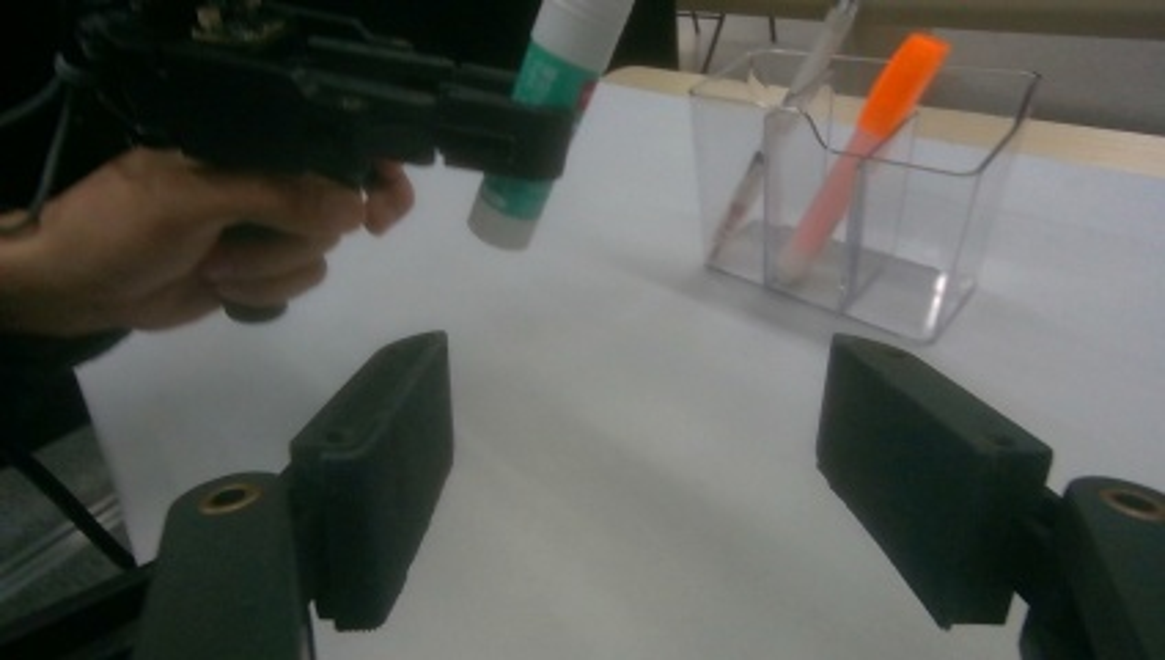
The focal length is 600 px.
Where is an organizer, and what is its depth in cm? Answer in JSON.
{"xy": [891, 273], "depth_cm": 25.8}
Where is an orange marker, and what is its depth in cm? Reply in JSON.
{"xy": [916, 61], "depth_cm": 24.1}
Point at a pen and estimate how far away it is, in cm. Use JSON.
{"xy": [729, 226], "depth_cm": 31.0}
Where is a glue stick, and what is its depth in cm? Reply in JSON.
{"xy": [575, 34], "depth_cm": 17.6}
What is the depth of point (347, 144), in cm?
16.5
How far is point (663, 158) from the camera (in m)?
0.455
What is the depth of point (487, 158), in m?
0.190
